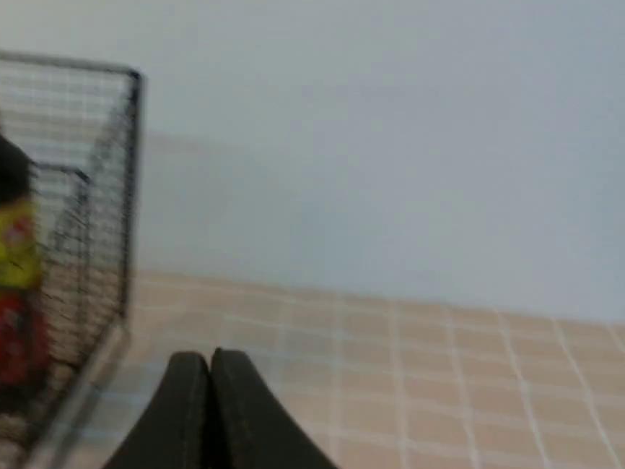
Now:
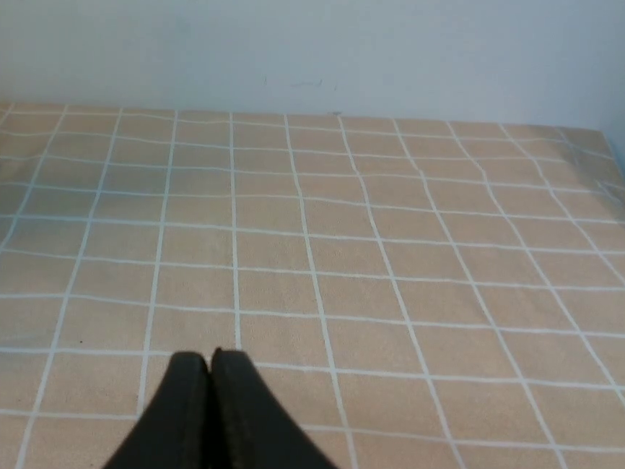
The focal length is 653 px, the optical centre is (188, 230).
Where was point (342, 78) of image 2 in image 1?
[448, 273]
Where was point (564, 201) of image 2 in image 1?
out of view
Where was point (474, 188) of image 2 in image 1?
[577, 405]
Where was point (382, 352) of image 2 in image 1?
out of view
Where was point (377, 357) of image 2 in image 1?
out of view
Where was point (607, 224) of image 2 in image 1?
out of view
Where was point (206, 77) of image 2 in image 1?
[318, 263]
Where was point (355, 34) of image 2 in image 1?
[462, 238]
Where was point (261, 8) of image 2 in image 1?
[372, 211]
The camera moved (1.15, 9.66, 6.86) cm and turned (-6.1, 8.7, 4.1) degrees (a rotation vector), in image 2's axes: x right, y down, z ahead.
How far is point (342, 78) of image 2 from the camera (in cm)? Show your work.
In image 1: (448, 273)
Lens distortion: small
Corrected for the turn = (448, 273) rotated by (6.1, -8.7, -4.1) degrees = (339, 189)
Shift in y = 189 − 78 = 111 px
Pixels from centre = 189 − 230 = -41 px
Depth = (focal length × move down − pixels from centre × move ahead) / shift = (653 × 9.66 − (-41) × 6.86) / 111 = (6307.98 − (-281.26)) / 111 = 6589.24 / 111 = 59.4 cm
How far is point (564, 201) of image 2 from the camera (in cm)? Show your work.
In image 1: out of view, so can't triangulate
Depth ≈ 51.6 cm
